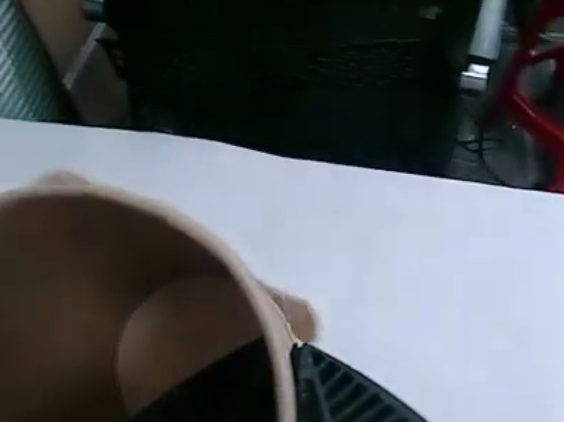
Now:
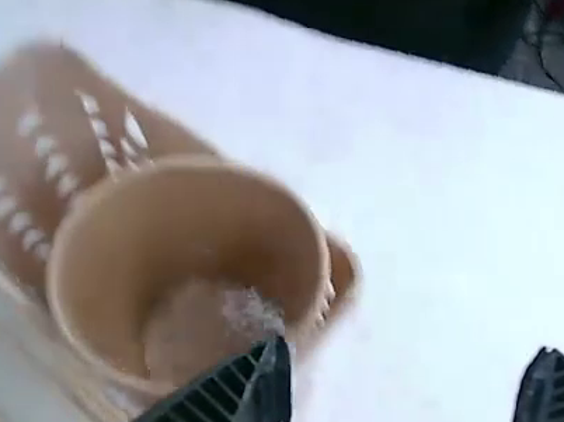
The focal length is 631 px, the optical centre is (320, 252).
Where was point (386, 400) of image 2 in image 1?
hidden
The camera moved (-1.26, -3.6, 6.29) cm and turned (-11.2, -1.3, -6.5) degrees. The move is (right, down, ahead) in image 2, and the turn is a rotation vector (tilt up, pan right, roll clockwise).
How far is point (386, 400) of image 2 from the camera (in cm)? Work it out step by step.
In image 1: hidden, so can't triangulate
Depth ~ 33.3 cm
